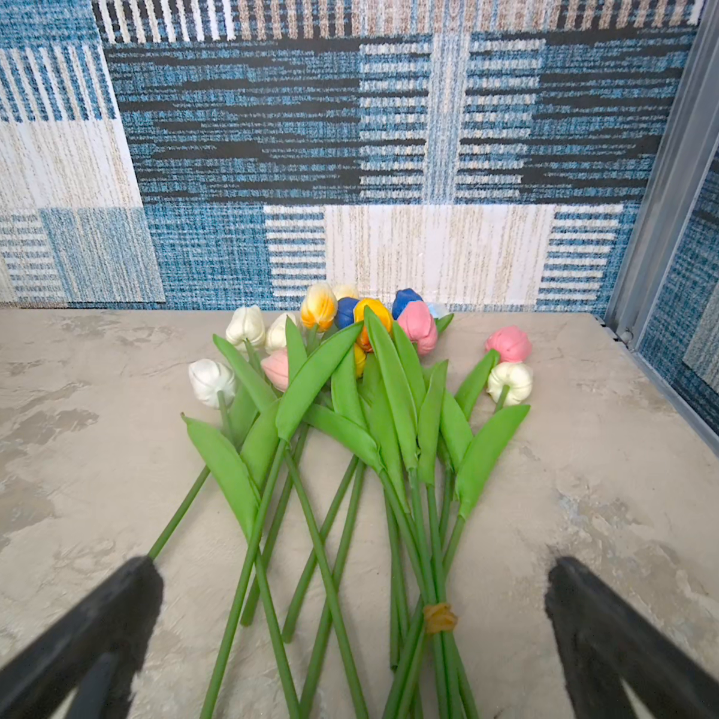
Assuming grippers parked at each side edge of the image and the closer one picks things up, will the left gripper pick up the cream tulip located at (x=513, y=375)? no
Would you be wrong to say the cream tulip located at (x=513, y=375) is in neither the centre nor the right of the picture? yes
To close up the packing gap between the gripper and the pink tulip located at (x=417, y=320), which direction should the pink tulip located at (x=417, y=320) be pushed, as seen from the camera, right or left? left
